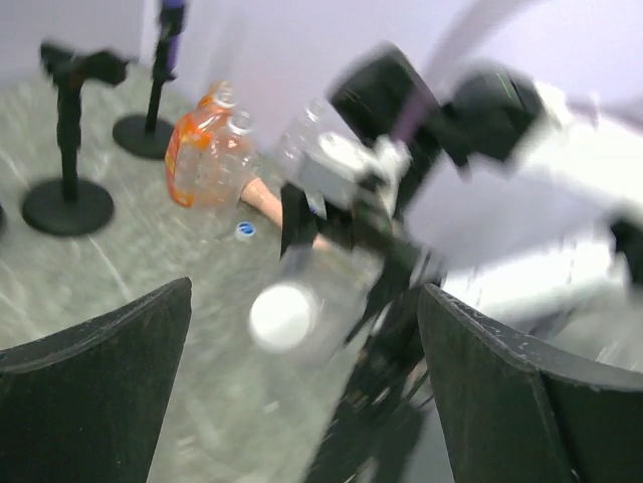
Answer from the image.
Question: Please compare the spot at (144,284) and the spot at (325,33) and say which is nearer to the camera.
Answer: The spot at (144,284) is nearer.

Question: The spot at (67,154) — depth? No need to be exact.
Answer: The depth is 469 mm.

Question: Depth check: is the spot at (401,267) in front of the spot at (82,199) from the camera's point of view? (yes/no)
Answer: Yes

